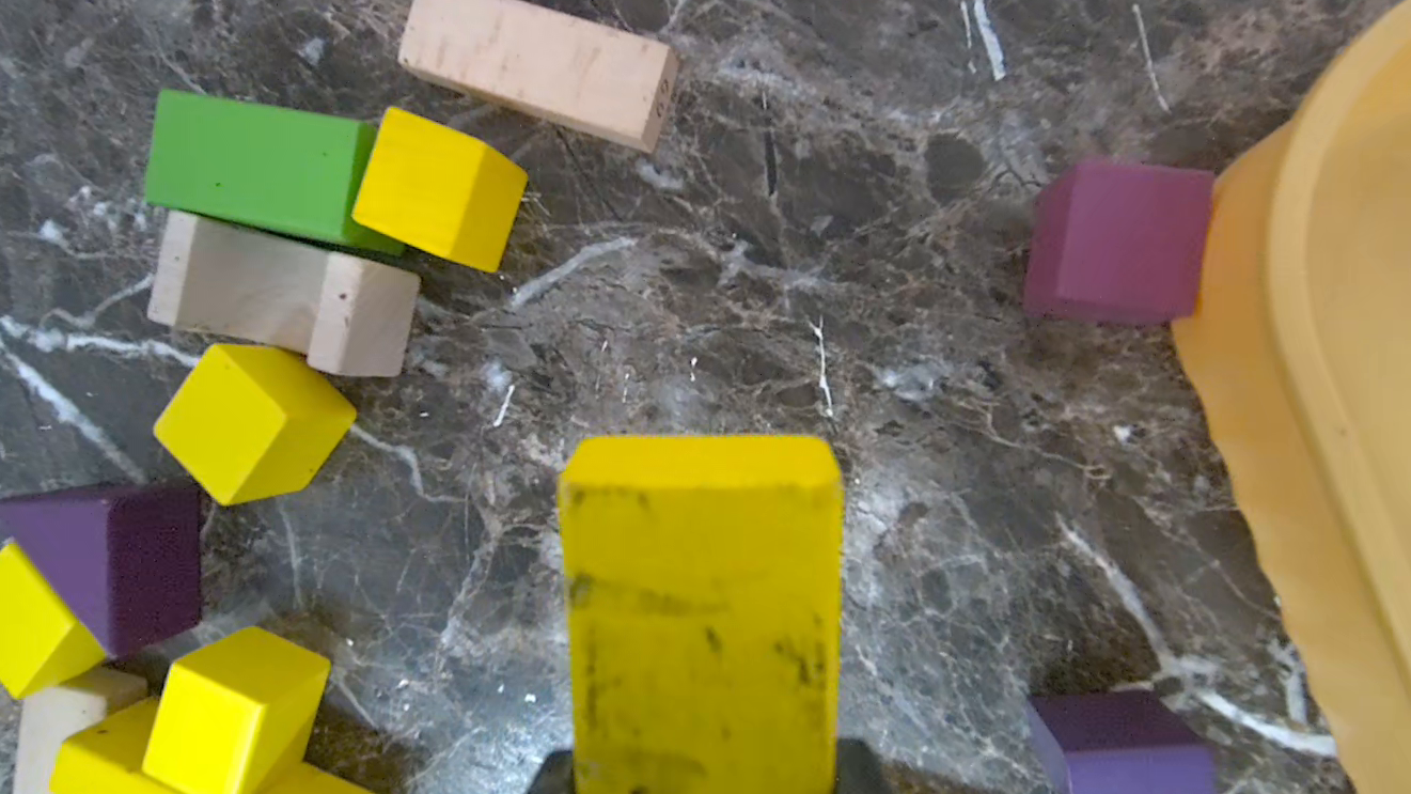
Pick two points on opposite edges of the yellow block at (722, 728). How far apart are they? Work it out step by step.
Real size ≈ 2.8 cm
Edge pixels: (575, 728), (835, 728)
Apparent size = 835 - 575 = 260 px
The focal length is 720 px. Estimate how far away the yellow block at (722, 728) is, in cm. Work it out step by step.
Depth = focal length * real size / apparent size = 720 * 2.8 / 260 = 7.8 cm
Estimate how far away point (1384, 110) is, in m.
0.174
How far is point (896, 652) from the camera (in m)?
0.196
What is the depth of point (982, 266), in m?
0.194
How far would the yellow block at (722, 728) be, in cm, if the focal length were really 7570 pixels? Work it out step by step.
Depth = focal length * real size / apparent size = 7570 * 2.8 / 260 = 81.5 cm
